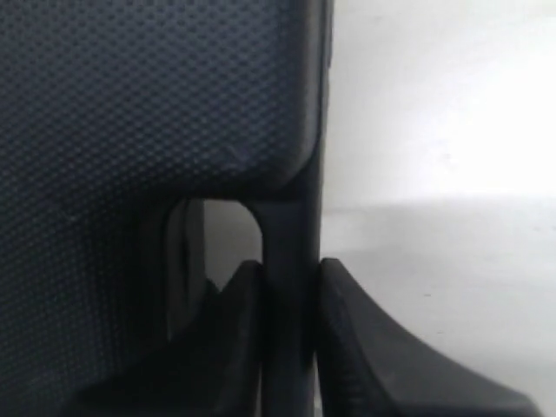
Could you estimate how far pixel (70, 89) is from the camera? I need it in centimetres. Answer in JSON.
=> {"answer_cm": 9.1}
Could you estimate how far pixel (374, 337) is from the camera? I need it in centimetres. Answer in JSON.
=> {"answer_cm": 7.6}
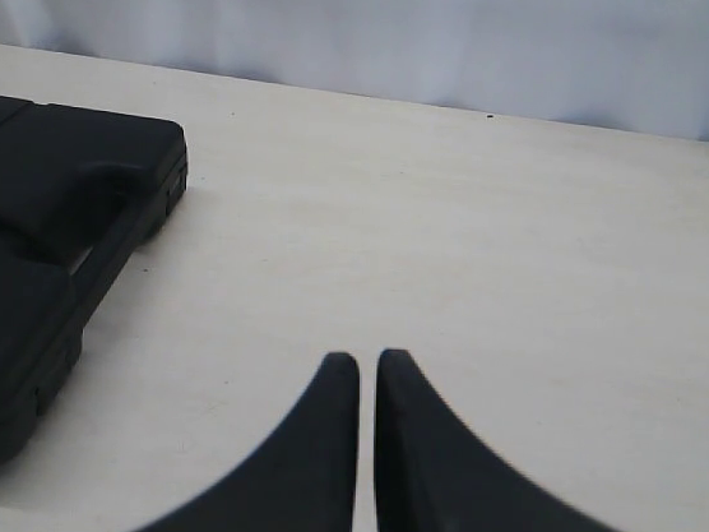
Could you estimate how far pixel (88, 0) is from the camera? I need it in centimetres. Answer in JSON.
=> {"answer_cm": 62.4}
Could you estimate how far pixel (54, 87) is from the camera? I need it in centimetres. Answer in JSON.
=> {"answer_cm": 58.3}
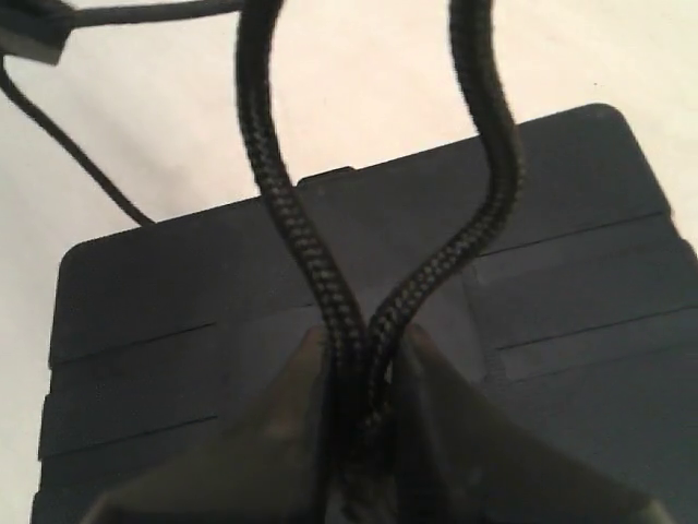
Could you estimate how far pixel (141, 277) is from the camera? I need it in centimetres. Answer in JSON.
=> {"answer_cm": 24.6}
Could you estimate how far pixel (77, 460) is from the camera? I need it in centimetres. Answer in JSON.
=> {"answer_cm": 21.6}
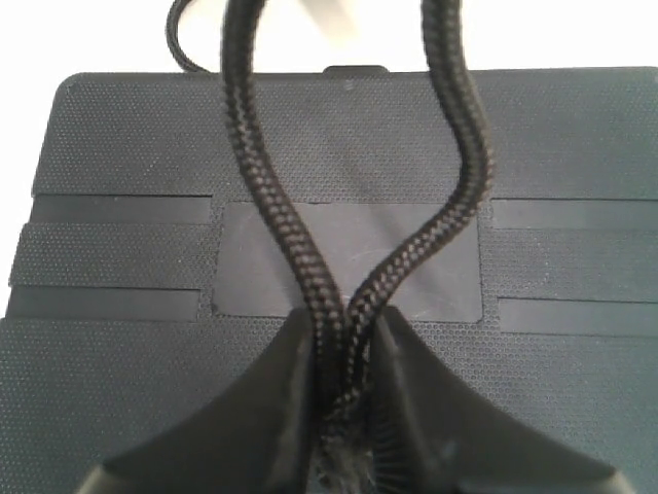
Could you estimate how far pixel (337, 258) is from the camera? I need it in centimetres. Answer in JSON.
=> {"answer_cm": 19.2}
Could you estimate how far pixel (88, 44) is from the camera? I need it in centimetres. Answer in JSON.
=> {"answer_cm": 28.8}
